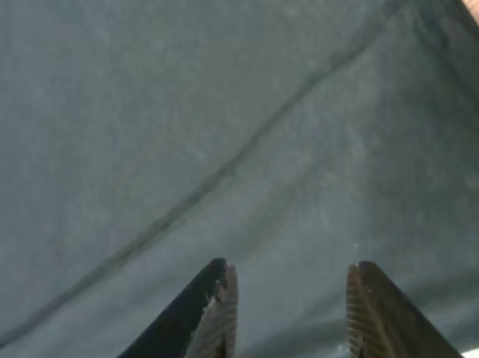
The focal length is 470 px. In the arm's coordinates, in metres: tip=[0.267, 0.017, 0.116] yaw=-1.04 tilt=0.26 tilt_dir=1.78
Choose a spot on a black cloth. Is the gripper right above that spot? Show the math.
Black cloth: pixel (179, 77)
Spot straight below the gripper: (360, 98)
Offset right in the picture ≈ -0.088 m
Offset up in the picture ≈ 0.002 m
Picture right, in the arm's axes = (cos(yaw), sin(yaw)) = (cos(-1.04), sin(-1.04)) = (0.506, -0.862)
Picture up, in the arm's axes = (-sin(yaw), cos(yaw)) = (0.862, 0.506)
Move = offset right × picture right + offset up × picture up = -0.088 × (0.506, -0.862) + 0.002 × (0.862, 0.506) = (-0.043, 0.077) m
New position = tip + move = (0.267, 0.017) + (-0.043, 0.077) = (0.224, 0.094) m
Length of the move = √((-0.043)² + 0.077²) = 0.088 m
Lined up (within 0.02 m)? 0.088 ≥ 0.02, so no
